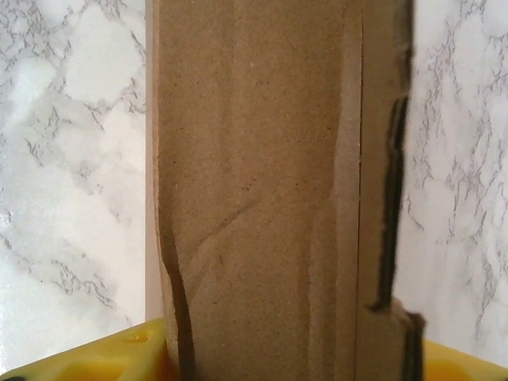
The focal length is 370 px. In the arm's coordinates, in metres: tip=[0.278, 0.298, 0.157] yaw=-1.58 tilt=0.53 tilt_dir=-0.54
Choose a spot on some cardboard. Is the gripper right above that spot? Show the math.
Cardboard: pixel (273, 65)
Where the gripper would land: (265, 340)
Gap right in the picture ≈ -0.003 m
Gap up in the picture ≈ 0.064 m
Picture right, in the arm's axes = (cos(yaw), sin(yaw)) = (cos(-1.58), sin(-1.58)) = (-0.009, -1.000)
Picture up, in the arm's axes = (-sin(yaw), cos(yaw)) = (1.000, -0.009)
Move = gap right × picture right + gap up × picture up = -0.003 × (-0.009, -1.000) + 0.064 × (1.000, -0.009) = (0.064, 0.002) m
New position = tip + move = (0.278, 0.298) + (0.064, 0.002) = (0.342, 0.300) m
Length of the move = √(0.064² + 0.002²) = 0.064 m
Lined up (within 0.02 m)? 0.064 ≥ 0.02, so no
